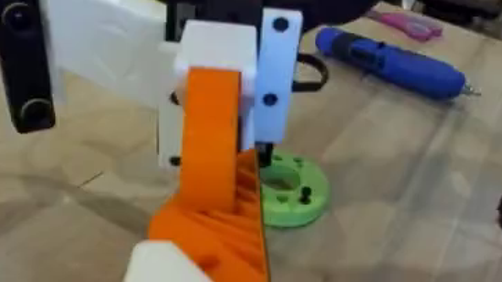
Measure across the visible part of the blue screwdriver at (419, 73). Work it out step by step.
Actual span ≈ 23.4 cm
Opposite edges: (315, 39), (477, 93)
Span in pixels = sqrt((477 - 315)^2 + (93 - 39)^2) = 171 px
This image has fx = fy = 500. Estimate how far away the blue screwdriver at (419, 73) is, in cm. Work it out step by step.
Distance = focal length * actual span / span in pixels = 500 * 23.4 / 171 = 68.4 cm
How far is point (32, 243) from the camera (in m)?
0.359
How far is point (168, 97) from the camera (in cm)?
27.7
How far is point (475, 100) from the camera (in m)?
0.681
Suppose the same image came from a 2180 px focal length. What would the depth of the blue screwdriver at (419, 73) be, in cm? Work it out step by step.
Distance = focal length * actual span / span in pixels = 2180 * 23.4 / 171 = 298.3 cm
